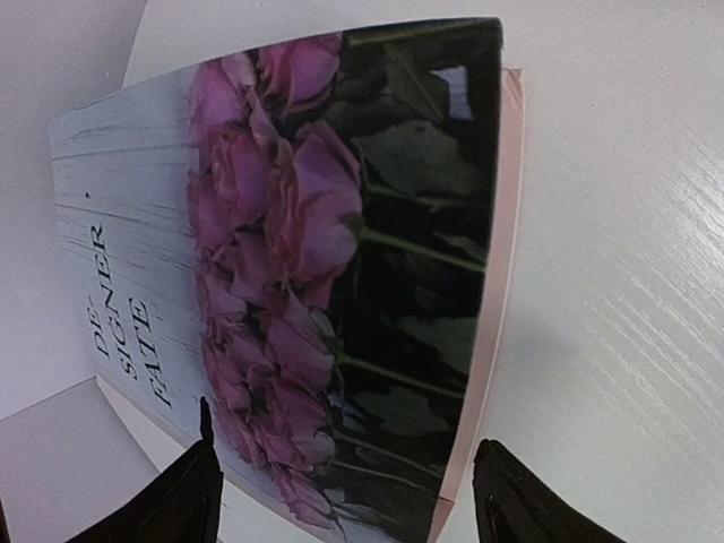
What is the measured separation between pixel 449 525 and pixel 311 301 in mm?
129

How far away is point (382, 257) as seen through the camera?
0.229ft

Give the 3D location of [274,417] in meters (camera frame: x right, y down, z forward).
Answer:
(-0.022, 0.044, 0.104)

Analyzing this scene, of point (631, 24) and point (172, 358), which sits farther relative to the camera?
point (172, 358)

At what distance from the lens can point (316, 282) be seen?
8.0 centimetres

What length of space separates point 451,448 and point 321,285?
1.75 inches

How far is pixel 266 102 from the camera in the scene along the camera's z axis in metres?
0.074

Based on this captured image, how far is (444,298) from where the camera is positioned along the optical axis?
6.5cm

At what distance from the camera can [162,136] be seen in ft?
0.319

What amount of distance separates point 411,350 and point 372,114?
0.143ft

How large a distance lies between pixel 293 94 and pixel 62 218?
17.0 centimetres

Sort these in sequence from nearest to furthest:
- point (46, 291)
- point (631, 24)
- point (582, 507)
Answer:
point (631, 24)
point (582, 507)
point (46, 291)

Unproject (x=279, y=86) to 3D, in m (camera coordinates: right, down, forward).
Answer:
(-0.014, -0.036, 0.071)

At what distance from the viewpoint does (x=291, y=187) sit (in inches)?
3.02

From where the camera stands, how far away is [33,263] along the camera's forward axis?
0.740ft

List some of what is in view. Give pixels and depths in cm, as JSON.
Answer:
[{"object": "flower book", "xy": [294, 250], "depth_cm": 8.1}]

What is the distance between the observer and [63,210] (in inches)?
6.28

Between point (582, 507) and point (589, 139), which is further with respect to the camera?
point (582, 507)
